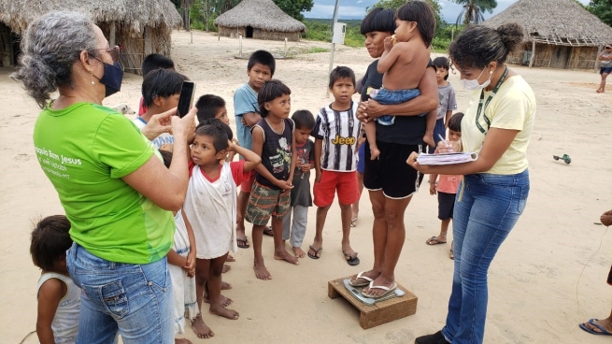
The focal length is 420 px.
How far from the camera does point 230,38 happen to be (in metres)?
34.2

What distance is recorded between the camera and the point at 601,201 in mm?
5602

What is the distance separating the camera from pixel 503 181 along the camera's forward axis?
90.4 inches

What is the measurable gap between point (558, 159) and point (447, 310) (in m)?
5.34

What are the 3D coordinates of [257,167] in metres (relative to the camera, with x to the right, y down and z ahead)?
(-0.40, -0.03, 3.42)

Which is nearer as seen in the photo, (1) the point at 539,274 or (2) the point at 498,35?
(2) the point at 498,35

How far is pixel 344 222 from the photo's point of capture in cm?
396

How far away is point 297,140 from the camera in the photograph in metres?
3.75

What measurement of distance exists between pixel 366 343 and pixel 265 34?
1353 inches

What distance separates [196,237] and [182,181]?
1219mm

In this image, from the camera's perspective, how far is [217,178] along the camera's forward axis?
9.04ft

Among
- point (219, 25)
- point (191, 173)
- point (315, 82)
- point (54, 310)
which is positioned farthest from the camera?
point (219, 25)

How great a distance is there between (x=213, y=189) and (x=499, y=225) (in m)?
1.72

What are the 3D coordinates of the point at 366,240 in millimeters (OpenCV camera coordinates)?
(628, 710, 4332)

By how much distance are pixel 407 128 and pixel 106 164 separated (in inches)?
77.6

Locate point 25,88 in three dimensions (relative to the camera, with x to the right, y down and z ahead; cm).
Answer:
(-101, -30, 152)

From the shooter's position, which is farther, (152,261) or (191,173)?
(191,173)

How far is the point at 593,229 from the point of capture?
4.75 metres

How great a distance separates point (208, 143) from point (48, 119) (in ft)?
3.80

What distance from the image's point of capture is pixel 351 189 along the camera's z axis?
3.89 meters

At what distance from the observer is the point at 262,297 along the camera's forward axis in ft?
10.8

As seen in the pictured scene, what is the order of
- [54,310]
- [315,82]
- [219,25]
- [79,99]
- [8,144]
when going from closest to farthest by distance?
[79,99], [54,310], [8,144], [315,82], [219,25]

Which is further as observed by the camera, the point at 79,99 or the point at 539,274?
the point at 539,274
